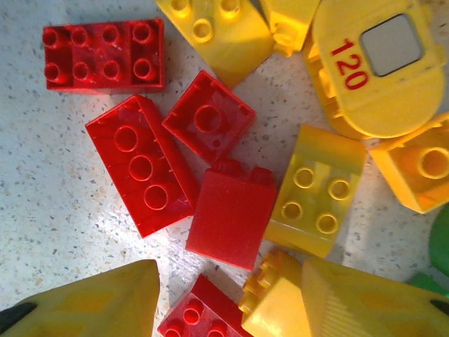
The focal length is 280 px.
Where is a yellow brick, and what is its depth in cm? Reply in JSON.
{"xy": [320, 182], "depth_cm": 12.3}
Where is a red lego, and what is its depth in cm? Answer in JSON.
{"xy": [149, 170], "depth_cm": 13.6}
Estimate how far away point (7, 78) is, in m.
0.165
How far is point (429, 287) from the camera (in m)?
0.127
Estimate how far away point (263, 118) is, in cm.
14.4
